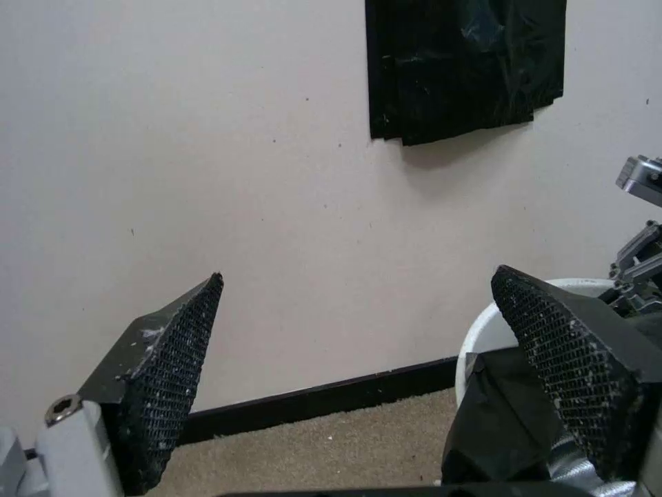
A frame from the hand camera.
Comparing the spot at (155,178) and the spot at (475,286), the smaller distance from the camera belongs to the spot at (155,178).
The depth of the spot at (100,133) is 0.514 m.
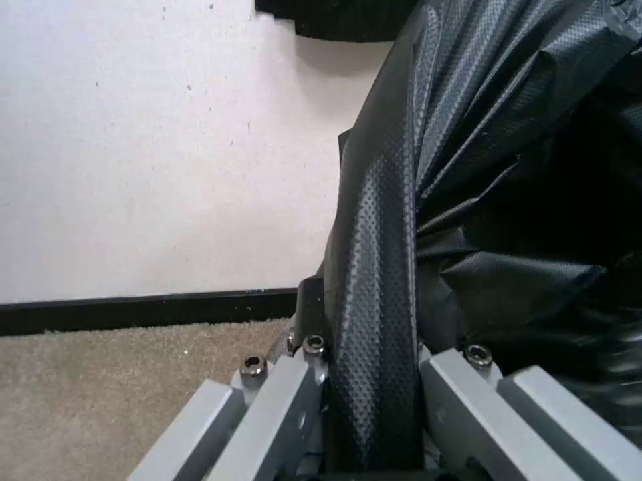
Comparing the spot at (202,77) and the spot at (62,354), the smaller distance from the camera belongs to the spot at (202,77).
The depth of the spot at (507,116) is 0.136 m.
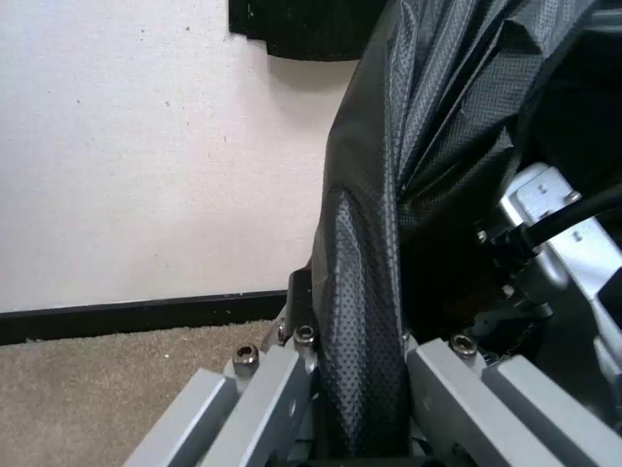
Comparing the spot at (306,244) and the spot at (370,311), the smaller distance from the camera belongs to the spot at (370,311).
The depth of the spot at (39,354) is 0.541 m.
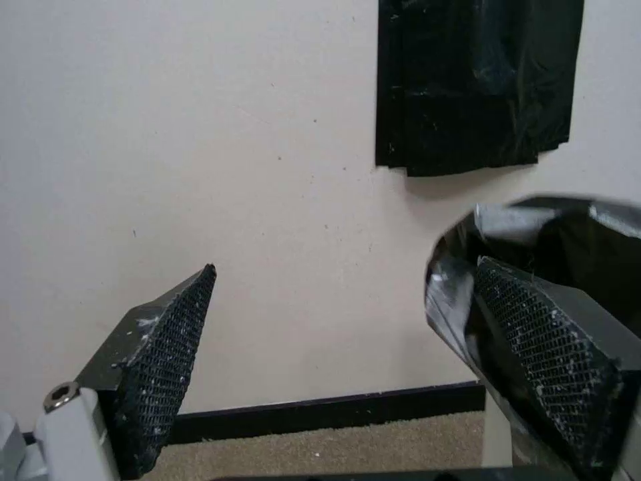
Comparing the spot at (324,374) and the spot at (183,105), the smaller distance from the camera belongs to the spot at (183,105).
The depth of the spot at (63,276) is 0.567 m.
